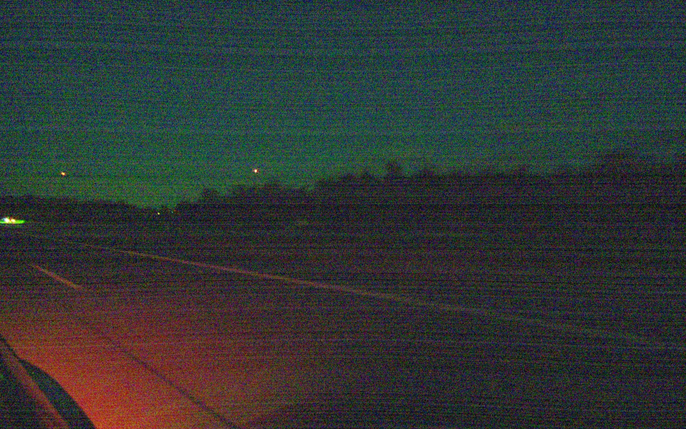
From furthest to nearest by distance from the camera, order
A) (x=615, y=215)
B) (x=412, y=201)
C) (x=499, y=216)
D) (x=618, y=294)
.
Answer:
1. (x=412, y=201)
2. (x=499, y=216)
3. (x=615, y=215)
4. (x=618, y=294)

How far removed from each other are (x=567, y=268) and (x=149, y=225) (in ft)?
268

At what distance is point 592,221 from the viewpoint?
23090mm

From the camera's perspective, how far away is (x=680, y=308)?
5.48 metres

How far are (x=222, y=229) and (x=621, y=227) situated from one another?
50.9 meters

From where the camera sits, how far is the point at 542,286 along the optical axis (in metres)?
6.77

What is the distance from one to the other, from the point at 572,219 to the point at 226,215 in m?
47.9

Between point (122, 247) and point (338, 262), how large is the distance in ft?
49.5

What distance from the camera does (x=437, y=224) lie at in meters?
32.1

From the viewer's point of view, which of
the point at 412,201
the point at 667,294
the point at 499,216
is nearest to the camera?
the point at 667,294

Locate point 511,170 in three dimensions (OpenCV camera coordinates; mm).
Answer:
(35726, -8565, 73320)

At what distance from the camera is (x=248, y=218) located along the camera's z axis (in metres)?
52.8

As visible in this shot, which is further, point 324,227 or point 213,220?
point 213,220

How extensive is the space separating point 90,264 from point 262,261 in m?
5.88

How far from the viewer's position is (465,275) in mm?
7843

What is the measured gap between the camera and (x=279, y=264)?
11.8 metres

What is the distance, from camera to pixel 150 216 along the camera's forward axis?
78669 mm

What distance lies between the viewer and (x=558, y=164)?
74428 millimetres

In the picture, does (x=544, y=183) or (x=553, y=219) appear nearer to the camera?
(x=553, y=219)

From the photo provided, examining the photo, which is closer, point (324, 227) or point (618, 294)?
point (618, 294)

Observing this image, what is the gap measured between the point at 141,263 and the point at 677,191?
33207mm

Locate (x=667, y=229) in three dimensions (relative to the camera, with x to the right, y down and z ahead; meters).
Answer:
(19.37, 0.92, 20.92)

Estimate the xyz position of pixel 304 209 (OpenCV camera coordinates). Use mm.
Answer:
(-4140, -511, 45293)
